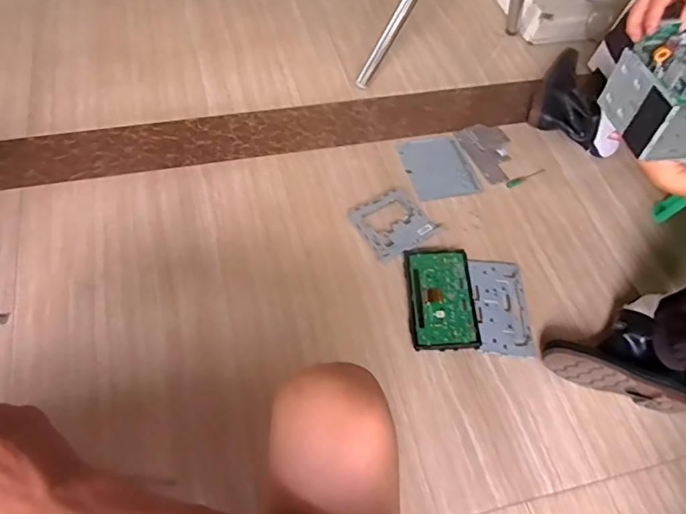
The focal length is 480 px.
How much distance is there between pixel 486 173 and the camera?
1.130m

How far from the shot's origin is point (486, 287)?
963mm

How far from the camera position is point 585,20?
1376 millimetres

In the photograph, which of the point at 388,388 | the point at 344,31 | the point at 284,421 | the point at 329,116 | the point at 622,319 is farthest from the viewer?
the point at 344,31

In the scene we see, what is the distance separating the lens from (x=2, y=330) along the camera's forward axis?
0.777 m

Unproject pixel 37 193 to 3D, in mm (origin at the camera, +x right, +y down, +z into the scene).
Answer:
(-635, -133, 943)

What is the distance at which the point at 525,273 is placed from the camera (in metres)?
1.019

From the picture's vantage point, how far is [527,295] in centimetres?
99.7

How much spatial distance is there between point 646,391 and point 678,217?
43.9cm

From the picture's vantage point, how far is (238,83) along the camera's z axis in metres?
1.191

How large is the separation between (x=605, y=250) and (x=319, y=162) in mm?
634

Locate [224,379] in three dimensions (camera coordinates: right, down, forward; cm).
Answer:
(-19.9, 20.5, 79.1)

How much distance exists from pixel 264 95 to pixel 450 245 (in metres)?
0.591

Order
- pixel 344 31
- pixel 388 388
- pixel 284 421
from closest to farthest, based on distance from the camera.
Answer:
pixel 284 421, pixel 388 388, pixel 344 31

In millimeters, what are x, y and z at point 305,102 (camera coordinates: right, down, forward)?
(-96, -383, 1189)

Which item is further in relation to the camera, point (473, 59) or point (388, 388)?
point (473, 59)

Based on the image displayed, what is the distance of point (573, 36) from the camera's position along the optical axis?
1.404 meters

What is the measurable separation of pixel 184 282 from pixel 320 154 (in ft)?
1.433

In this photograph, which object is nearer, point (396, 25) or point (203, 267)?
point (203, 267)

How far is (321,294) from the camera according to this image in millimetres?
894

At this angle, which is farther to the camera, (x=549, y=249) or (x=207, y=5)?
(x=207, y=5)

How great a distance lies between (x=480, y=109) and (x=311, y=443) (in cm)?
110.0

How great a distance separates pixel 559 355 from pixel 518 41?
0.963 meters
